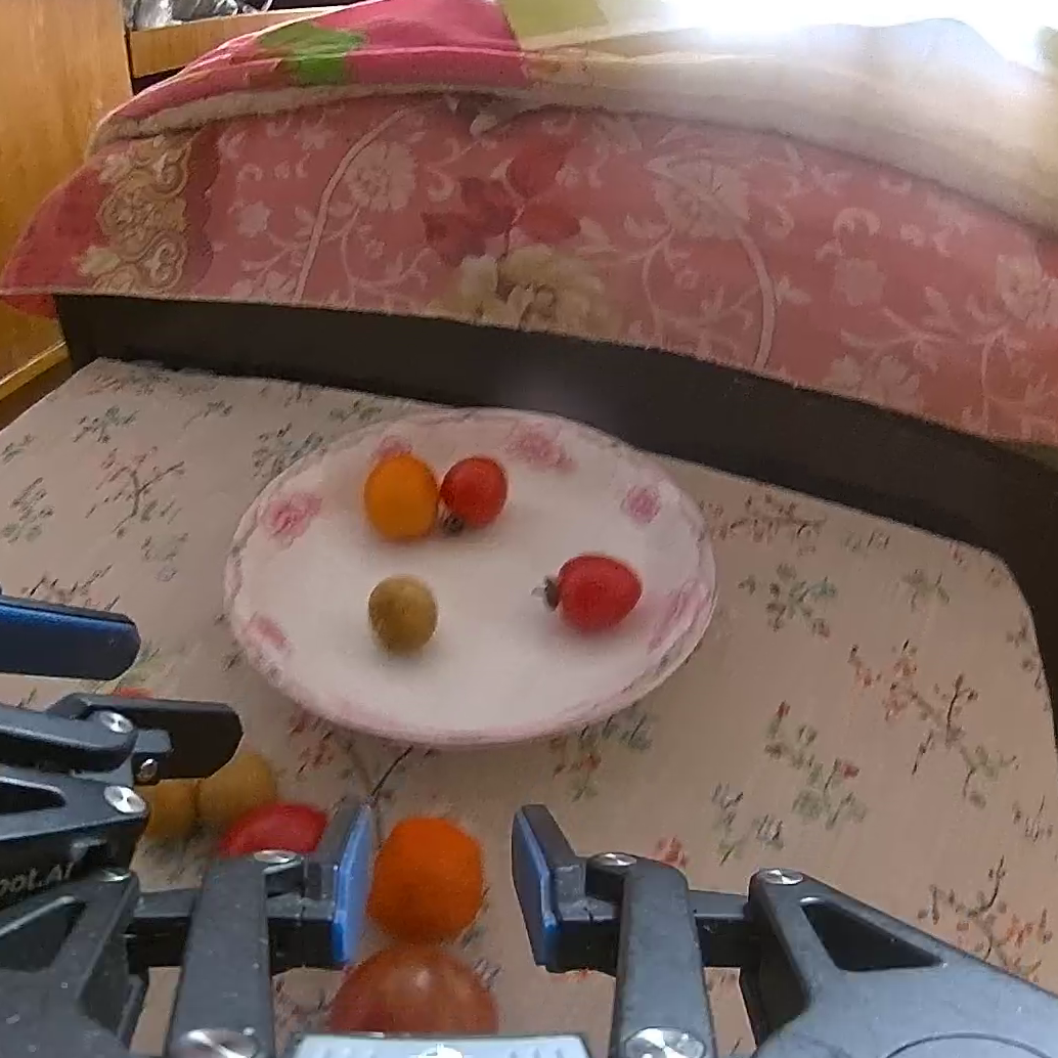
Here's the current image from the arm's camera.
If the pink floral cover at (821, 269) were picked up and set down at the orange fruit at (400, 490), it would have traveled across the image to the left.
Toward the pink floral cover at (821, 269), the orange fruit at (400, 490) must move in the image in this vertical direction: up.
